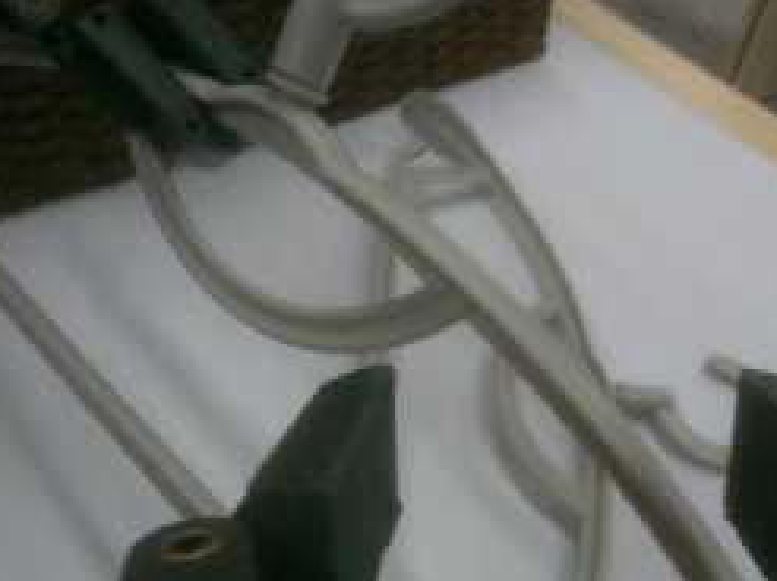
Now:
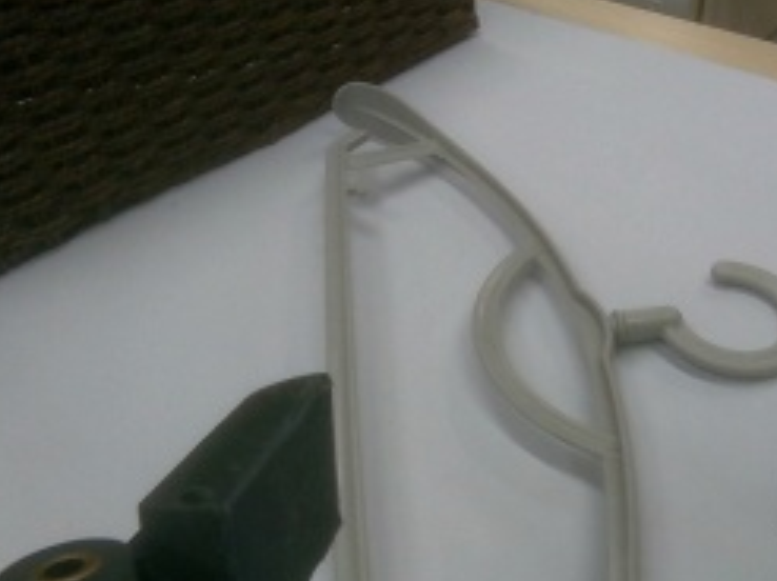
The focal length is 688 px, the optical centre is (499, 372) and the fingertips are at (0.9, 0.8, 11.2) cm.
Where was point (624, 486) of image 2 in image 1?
[598, 544]
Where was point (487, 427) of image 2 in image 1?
[488, 465]
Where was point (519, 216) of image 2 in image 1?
[551, 265]
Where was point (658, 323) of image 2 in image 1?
[653, 403]
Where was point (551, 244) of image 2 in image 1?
[574, 302]
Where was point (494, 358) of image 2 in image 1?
[508, 403]
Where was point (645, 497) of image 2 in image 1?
[613, 558]
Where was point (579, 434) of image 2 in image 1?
[568, 490]
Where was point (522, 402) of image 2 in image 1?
[525, 448]
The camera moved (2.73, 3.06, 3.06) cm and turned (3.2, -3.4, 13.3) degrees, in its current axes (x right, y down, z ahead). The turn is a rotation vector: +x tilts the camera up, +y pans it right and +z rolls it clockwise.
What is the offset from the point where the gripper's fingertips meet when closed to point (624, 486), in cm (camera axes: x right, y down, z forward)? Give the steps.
In image 1: (598, 544)
Lens distortion: small
Without the rotation = (598, 544) rotated by (-3.2, 3.4, -13.3) degrees = (684, 554)
Disparity in y = 554 - 486 = 68 px
Pixels from centre = 554 - 372 = 182 px
Depth = (focal length × move down - pixels from centre × move ahead) / disparity = (688 × 3.06 - 182 × 3.06) / 68 = (2105.28 - 556.92) / 68 = 1548.36 / 68 = 22.8 cm
Right of the camera = (x - centre x) × depth / focal length = (624 - 499) × 22.8 / 688 = 4.1 cm
Down from the camera = (y - centre y) × depth / focal length = (486 - 372) × 22.8 / 688 = 3.8 cm
From the fingertips = (right, down, depth) - fingertips = (4.1, 3.8, 22.8) - (0.9, 0.8, 11.2) = (3.2, 3.0, 11.6) cm
Between the fingers? no
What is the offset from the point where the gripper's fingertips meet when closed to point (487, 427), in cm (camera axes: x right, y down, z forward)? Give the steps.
In image 1: (488, 465)
Lens distortion: small
Without the rotation = (488, 465) rotated by (-3.2, 3.4, -13.3) degrees = (555, 500)
Disparity in y = 500 - 427 = 73 px
Pixels from centre = 500 - 372 = 128 px
Depth = (focal length × move down - pixels from centre × move ahead) / disparity = (688 × 3.06 - 128 × 3.06) / 73 = (2105.28 - 391.68) / 73 = 1713.6 / 73 = 23.5 cm
Right of the camera = (x - centre x) × depth / focal length = (487 - 499) × 23.5 / 688 = -0.4 cm
Down from the camera = (y - centre y) × depth / focal length = (427 - 372) × 23.5 / 688 = 1.9 cm
From the fingertips = (right, down, depth) - fingertips = (-0.4, 1.9, 23.5) - (0.9, 0.8, 11.2) = (-1.3, 1.1, 12.3) cm
Between the fingers? no
